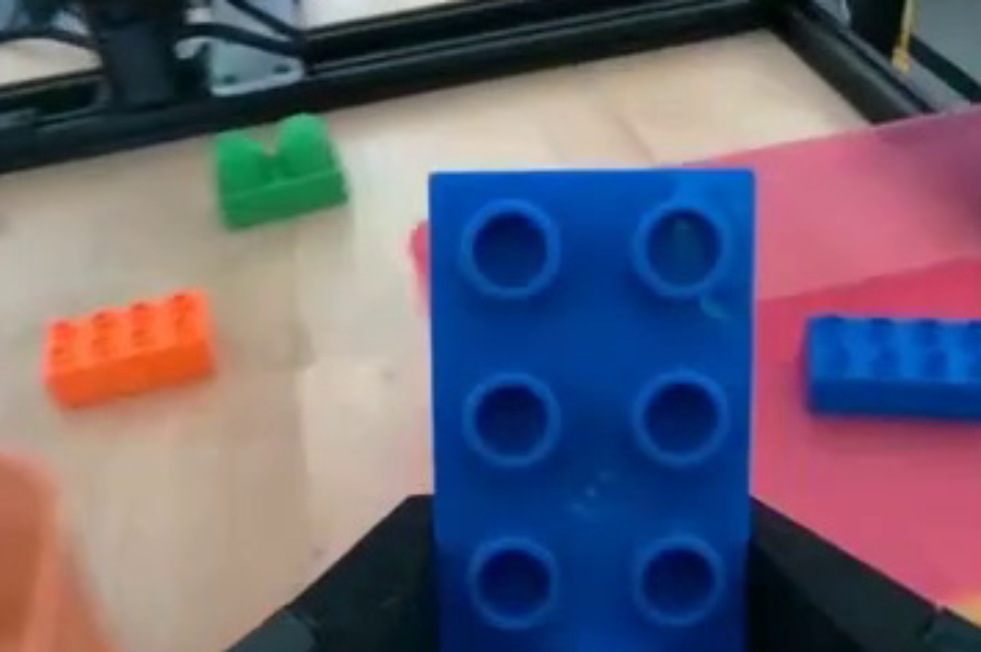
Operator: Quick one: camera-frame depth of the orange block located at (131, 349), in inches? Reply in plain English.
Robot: The orange block located at (131, 349) is at a depth of 13.8 in.
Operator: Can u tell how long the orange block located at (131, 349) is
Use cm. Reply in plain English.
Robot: The maximum extent of the orange block located at (131, 349) is roughly 6.5 cm.
